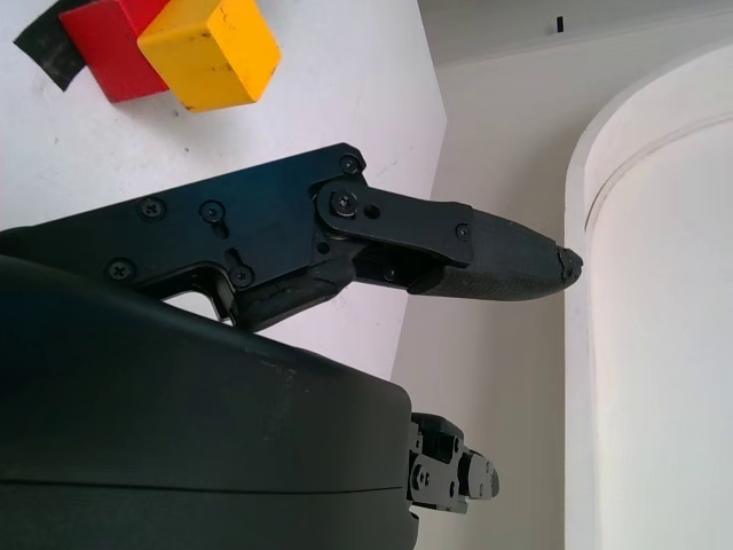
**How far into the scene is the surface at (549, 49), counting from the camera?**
125.3 cm

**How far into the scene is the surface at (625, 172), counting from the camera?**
105.5 cm

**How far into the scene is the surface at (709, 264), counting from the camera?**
88.1 cm

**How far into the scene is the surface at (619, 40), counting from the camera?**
118.2 cm

